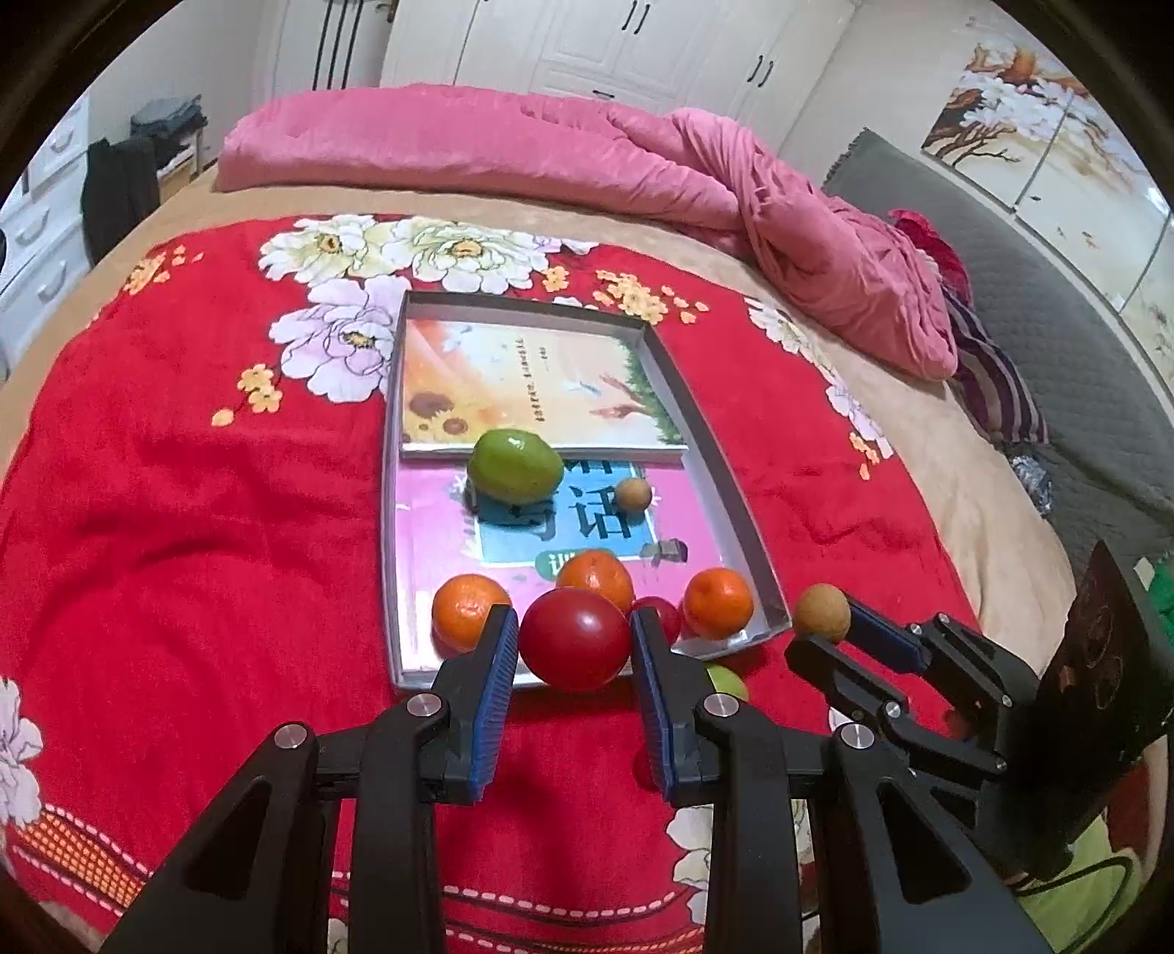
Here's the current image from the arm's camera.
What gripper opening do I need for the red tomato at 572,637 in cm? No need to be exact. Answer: Approx. 3 centimeters.
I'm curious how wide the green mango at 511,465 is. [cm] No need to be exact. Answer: Approx. 5 centimeters.
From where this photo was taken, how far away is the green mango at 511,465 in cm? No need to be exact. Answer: Approx. 24 centimeters.
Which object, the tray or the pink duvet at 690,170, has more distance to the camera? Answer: The pink duvet.
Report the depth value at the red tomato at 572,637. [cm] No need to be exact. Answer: Approx. 11 centimeters.
